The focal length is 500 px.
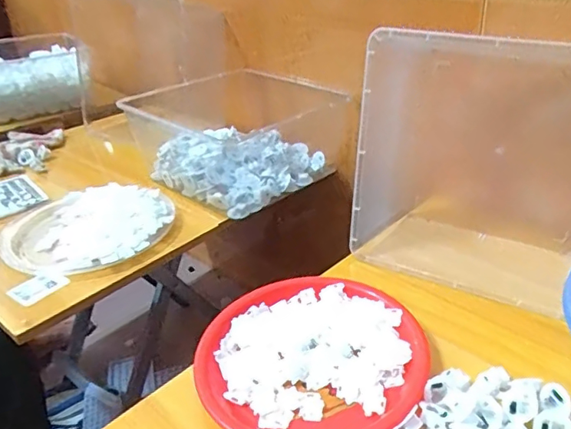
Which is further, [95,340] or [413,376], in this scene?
[95,340]

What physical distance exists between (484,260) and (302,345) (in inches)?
11.34

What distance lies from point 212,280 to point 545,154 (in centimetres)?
99.9

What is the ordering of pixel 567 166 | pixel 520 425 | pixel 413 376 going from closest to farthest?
pixel 520 425
pixel 413 376
pixel 567 166

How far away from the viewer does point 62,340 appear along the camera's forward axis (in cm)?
129.8

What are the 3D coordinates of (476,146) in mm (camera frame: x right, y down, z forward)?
(279, -99, 704)

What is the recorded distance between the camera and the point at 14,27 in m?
1.667

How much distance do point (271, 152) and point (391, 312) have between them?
0.434m

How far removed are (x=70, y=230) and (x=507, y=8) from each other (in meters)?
0.697

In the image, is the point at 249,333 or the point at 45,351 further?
the point at 45,351

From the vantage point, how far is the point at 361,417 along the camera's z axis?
1.489 feet

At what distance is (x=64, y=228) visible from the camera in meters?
0.775

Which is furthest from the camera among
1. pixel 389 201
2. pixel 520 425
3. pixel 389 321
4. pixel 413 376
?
pixel 389 201

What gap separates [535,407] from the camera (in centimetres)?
44.0

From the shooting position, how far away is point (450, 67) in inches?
26.38

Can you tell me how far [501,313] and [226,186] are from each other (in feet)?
1.597

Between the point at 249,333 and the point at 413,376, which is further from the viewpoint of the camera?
the point at 249,333

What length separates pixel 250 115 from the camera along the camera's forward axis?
1.249 m

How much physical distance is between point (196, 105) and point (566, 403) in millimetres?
915

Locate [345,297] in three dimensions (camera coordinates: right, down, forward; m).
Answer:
(0.071, 0.098, 0.583)

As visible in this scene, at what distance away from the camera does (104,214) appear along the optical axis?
789mm

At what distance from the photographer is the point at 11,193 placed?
876 millimetres

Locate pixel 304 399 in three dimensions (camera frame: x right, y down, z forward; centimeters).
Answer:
(1.9, 17.7, 48.2)
